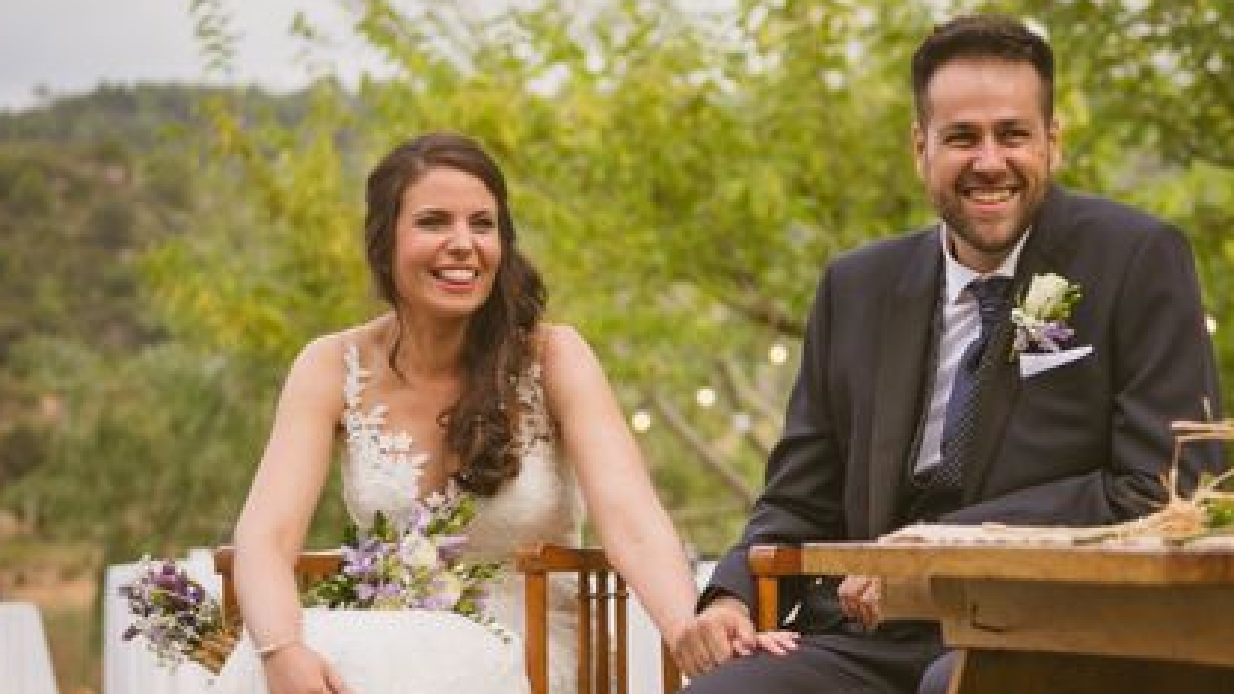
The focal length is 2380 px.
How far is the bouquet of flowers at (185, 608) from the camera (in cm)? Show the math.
Endpoints: (121, 632), (237, 632)
Physical size ≈ 23.2 cm
Size in pixels = 237 - 121 = 116 px
Distance from the camera = focal length * physical size / size in pixels = 2380 * 23.2 / 116 = 476.0 cm
